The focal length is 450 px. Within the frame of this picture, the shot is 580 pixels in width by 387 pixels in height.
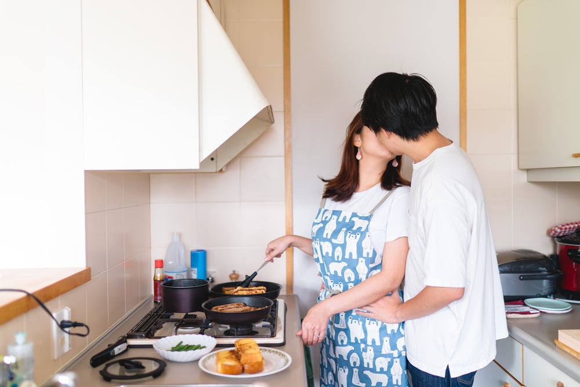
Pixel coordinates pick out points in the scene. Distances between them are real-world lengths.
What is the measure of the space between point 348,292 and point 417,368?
293mm

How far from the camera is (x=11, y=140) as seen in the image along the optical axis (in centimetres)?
117

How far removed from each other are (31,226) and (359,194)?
40.2 inches

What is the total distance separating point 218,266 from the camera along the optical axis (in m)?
1.99

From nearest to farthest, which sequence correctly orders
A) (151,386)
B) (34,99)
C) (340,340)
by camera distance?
(151,386), (34,99), (340,340)

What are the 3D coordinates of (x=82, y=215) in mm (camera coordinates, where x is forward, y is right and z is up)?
(1233, -574, -62)

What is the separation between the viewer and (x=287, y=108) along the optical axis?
6.47 ft

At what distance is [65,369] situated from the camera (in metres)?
1.11

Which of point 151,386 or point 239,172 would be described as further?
point 239,172

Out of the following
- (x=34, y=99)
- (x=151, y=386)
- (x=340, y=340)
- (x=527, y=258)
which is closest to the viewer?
(x=151, y=386)

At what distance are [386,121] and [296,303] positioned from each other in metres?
0.87

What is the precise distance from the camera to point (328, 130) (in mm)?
1984

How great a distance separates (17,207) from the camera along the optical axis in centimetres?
118

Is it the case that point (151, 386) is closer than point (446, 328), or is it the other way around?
point (151, 386)

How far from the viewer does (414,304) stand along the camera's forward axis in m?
1.25

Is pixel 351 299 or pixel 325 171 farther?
pixel 325 171

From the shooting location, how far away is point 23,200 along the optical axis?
1.19m

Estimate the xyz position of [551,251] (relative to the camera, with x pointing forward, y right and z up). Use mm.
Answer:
(2031, 1193, -263)

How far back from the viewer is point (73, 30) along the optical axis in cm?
123

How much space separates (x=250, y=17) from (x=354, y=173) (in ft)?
2.93

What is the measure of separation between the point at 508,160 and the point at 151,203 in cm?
163

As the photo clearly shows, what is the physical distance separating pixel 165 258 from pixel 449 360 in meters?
1.23

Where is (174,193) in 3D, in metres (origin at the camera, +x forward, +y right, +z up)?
(1.98, -0.51, 0.00)
